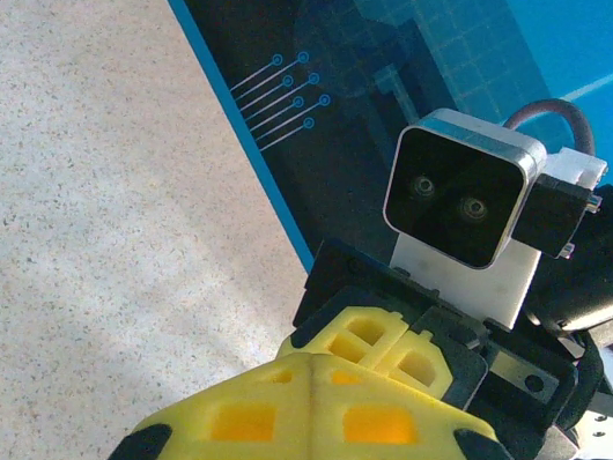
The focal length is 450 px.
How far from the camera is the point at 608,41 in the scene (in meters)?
0.55

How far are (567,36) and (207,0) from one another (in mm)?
529

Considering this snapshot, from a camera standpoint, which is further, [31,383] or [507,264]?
[31,383]

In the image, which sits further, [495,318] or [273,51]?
[273,51]

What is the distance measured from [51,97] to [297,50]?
0.39 meters

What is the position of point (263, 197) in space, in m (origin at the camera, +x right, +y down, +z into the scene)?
(-0.065, -0.050, 0.671)

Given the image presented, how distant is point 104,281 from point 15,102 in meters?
0.17

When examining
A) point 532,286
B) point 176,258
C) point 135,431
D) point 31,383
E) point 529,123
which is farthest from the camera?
point 529,123

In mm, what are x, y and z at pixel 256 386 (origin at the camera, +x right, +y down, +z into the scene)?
(-8, 26, 76)

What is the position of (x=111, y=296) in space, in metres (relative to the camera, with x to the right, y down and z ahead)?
(-0.163, 0.055, 0.376)

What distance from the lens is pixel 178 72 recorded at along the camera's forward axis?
602mm

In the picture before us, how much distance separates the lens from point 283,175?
0.74m

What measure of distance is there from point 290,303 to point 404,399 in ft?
1.82

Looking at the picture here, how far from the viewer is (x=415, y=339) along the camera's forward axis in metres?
0.14

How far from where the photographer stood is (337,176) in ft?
2.32

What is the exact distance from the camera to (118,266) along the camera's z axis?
393mm

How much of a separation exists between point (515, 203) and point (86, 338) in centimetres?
32.1

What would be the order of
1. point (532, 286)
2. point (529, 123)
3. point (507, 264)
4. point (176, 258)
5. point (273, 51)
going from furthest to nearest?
point (273, 51) → point (529, 123) → point (176, 258) → point (532, 286) → point (507, 264)

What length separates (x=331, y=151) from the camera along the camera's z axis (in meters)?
0.70

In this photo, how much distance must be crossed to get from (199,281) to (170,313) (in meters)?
0.06

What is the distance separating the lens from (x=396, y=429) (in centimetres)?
7.1

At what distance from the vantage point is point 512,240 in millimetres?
152
